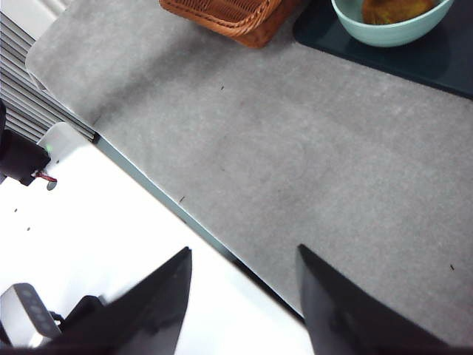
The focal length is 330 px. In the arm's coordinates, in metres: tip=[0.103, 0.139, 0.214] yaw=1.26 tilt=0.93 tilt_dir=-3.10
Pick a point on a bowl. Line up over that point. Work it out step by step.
Bowl: pixel (392, 30)
Spot straight below the gripper: (339, 311)
Gap right in the image ≈ 0.087 m
Gap up in the image ≈ 0.233 m
Image right, in the arm's axes = (cos(yaw), sin(yaw)) = (cos(1.26), sin(1.26)) = (0.306, 0.952)
Image up, in the arm's axes = (-sin(yaw), cos(yaw)) = (-0.952, 0.306)
Move = gap right × image right + gap up × image up = 0.087 × (0.306, 0.952) + 0.233 × (-0.952, 0.306) = (-0.195, 0.154) m
New position = tip + move = (0.103, 0.139) + (-0.195, 0.154) = (-0.092, 0.293) m
Length of the move = √((-0.195)² + 0.154²) = 0.248 m
Lined up before moving (within 0.02 m)? 0.248 ≥ 0.02, so no
